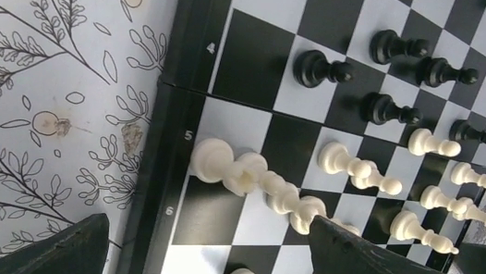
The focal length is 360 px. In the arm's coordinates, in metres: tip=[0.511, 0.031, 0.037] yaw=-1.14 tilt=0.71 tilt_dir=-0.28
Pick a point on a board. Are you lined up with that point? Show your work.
Board: at (255, 8)
Where the gripper would land, going straight down: (194, 214)
Gap right in the picture ≈ 0.023 m
Gap up in the picture ≈ 0.083 m
Picture right, in the arm's axes = (cos(yaw), sin(yaw)) = (cos(-1.14), sin(-1.14)) = (0.418, -0.909)
Picture up, in the arm's axes = (-sin(yaw), cos(yaw)) = (0.909, 0.418)
Move = gap right * picture right + gap up * picture up = 0.023 * (0.418, -0.909) + 0.083 * (0.909, 0.418) = (0.085, 0.014) m
New position = tip + move = (0.511, 0.031) + (0.085, 0.014) = (0.596, 0.045) m
Length of the move = sqrt(0.085^2 + 0.014^2) = 0.086 m
Lined up (within 0.02 m)? 0.086 >= 0.02, so no
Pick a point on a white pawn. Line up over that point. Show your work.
White pawn: at (423, 143)
Where the gripper would land, going straight down: (194, 214)
Gap right in the picture ≈ 0.143 m
Gap up in the picture ≈ 0.018 m
Picture right, in the arm's axes = (cos(yaw), sin(yaw)) = (cos(-1.14), sin(-1.14)) = (0.418, -0.909)
Picture up, in the arm's axes = (-sin(yaw), cos(yaw)) = (0.909, 0.418)
Move = gap right * picture right + gap up * picture up = 0.143 * (0.418, -0.909) + 0.018 * (0.909, 0.418) = (0.076, -0.122) m
New position = tip + move = (0.511, 0.031) + (0.076, -0.122) = (0.587, -0.091) m
Length of the move = sqrt(0.076^2 + (-0.122)^2) = 0.144 m
Lined up to begin with (within 0.02 m)? 0.144 >= 0.02, so no
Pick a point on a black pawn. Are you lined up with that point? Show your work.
Black pawn: at (312, 68)
Where the gripper would land, going straight down: (194, 214)
Gap right in the picture ≈ 0.050 m
Gap up in the picture ≈ 0.061 m
Picture right, in the arm's axes = (cos(yaw), sin(yaw)) = (cos(-1.14), sin(-1.14)) = (0.418, -0.909)
Picture up, in the arm's axes = (-sin(yaw), cos(yaw)) = (0.909, 0.418)
Move = gap right * picture right + gap up * picture up = 0.050 * (0.418, -0.909) + 0.061 * (0.909, 0.418) = (0.076, -0.020) m
New position = tip + move = (0.511, 0.031) + (0.076, -0.020) = (0.587, 0.011) m
Length of the move = sqrt(0.076^2 + (-0.020)^2) = 0.079 m
Lined up (within 0.02 m)? 0.079 >= 0.02, so no
